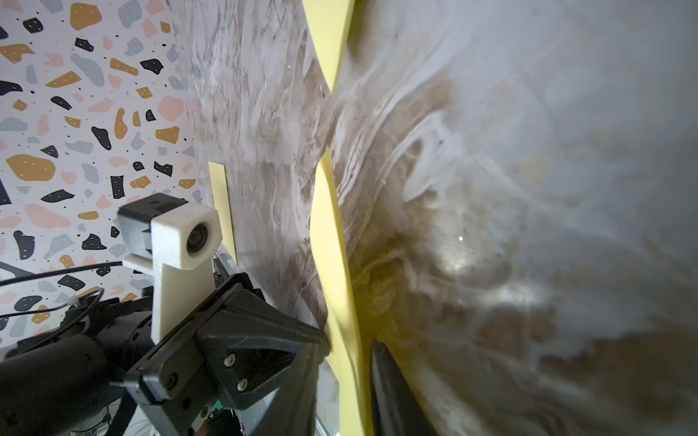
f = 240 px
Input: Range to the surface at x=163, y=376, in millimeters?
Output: 130 millimeters
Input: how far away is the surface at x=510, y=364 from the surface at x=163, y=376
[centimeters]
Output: 16.1 centimeters
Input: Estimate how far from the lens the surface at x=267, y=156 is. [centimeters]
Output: 20.6 centimeters
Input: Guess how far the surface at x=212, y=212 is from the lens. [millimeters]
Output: 158 millimeters
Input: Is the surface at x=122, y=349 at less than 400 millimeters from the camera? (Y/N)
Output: Y
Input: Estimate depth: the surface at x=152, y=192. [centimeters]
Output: 64.1 centimeters
